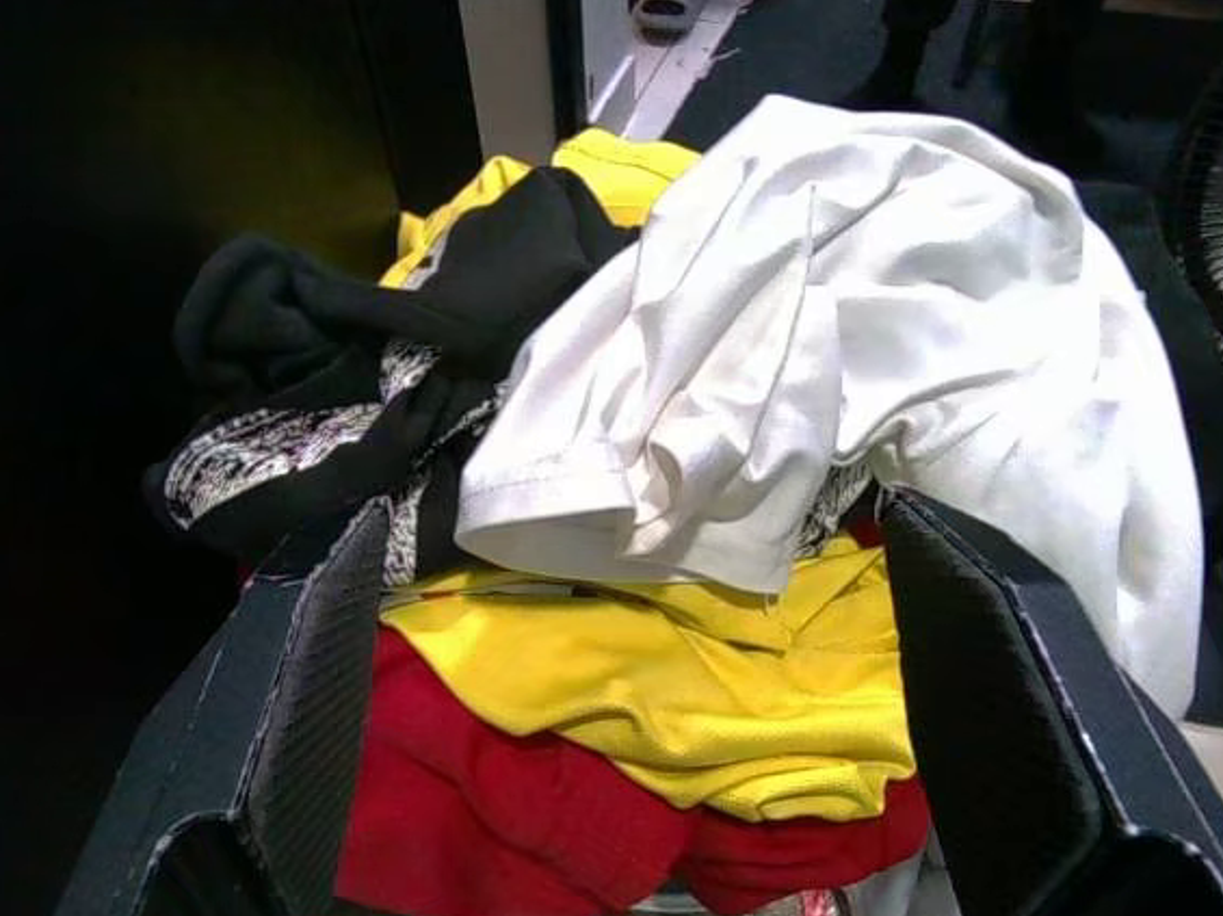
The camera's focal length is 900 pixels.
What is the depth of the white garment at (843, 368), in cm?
26.6
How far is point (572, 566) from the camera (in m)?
0.264
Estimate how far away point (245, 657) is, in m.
0.076
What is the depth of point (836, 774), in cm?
26.9
